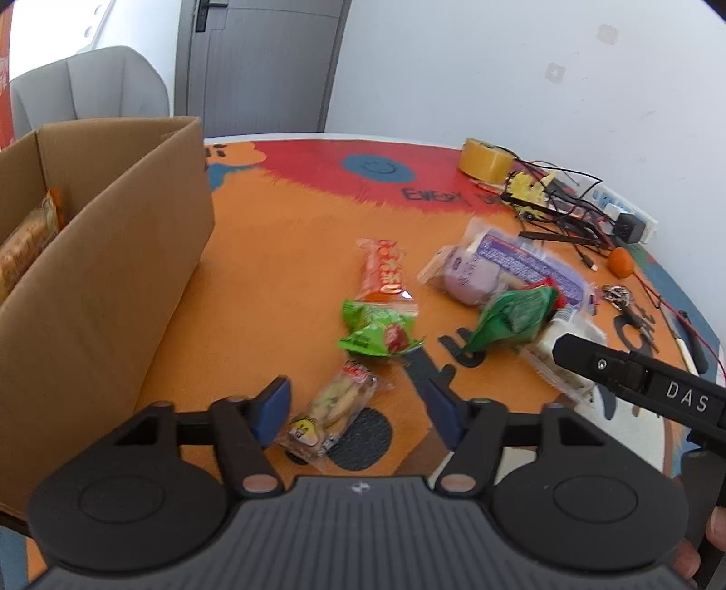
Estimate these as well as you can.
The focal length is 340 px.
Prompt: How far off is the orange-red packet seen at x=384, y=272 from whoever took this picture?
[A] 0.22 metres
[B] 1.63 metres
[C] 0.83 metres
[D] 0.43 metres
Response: A

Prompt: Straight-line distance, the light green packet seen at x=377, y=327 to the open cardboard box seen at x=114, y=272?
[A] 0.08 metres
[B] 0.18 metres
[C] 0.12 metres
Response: C

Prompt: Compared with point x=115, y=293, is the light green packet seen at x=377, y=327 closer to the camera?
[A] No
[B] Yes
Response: A

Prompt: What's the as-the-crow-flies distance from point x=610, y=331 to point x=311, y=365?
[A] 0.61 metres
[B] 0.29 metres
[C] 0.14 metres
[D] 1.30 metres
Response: B

